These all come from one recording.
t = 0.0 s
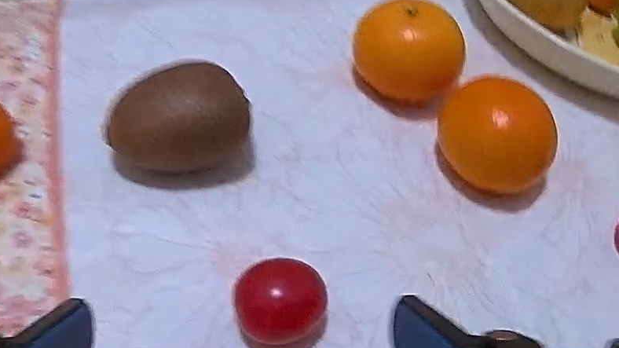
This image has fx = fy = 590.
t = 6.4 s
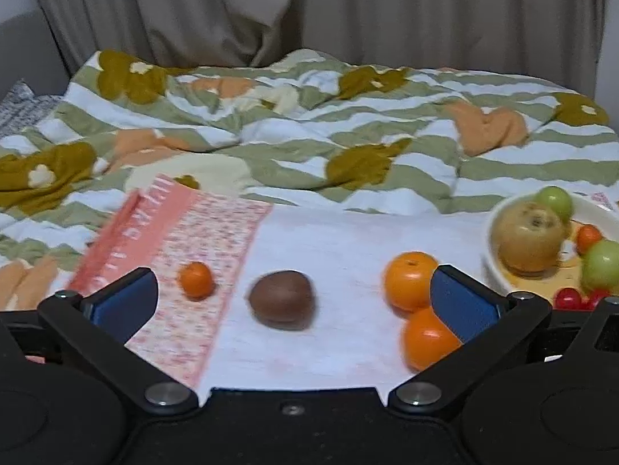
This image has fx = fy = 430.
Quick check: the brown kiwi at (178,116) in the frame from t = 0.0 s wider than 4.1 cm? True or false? True
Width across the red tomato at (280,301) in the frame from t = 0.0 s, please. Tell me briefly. Roughly 3.2 cm.
